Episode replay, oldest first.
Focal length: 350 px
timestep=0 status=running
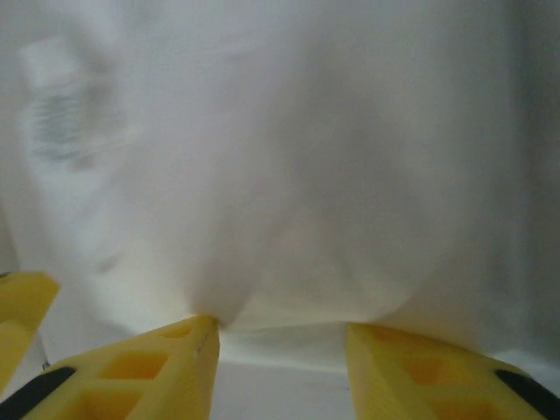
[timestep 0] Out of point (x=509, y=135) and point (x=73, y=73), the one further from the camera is point (x=73, y=73).
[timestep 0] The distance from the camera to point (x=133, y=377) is 7.4 cm.
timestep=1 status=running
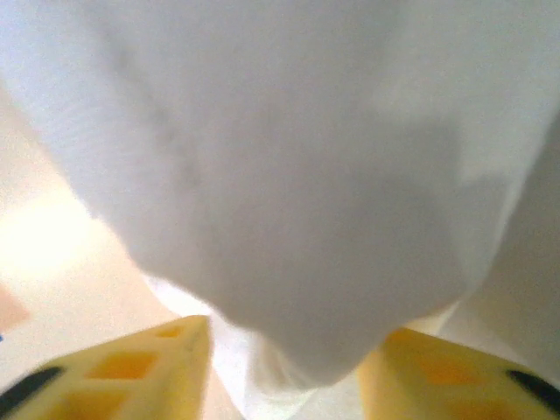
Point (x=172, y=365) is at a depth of 6.7 cm.
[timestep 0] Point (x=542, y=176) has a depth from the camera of 7.7 cm.
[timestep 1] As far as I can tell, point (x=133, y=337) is 7.7 cm from the camera.
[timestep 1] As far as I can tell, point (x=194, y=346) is 8.2 cm from the camera.
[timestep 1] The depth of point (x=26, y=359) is 20.2 cm.
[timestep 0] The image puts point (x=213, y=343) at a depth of 9.0 cm.
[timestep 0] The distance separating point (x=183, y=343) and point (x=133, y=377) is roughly 1.3 cm.
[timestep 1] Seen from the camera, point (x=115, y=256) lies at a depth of 20.9 cm.
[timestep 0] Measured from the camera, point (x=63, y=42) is 24.5 cm away.
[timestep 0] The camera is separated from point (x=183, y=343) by 7.4 cm.
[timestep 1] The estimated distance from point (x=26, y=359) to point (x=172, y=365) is 19.5 cm.
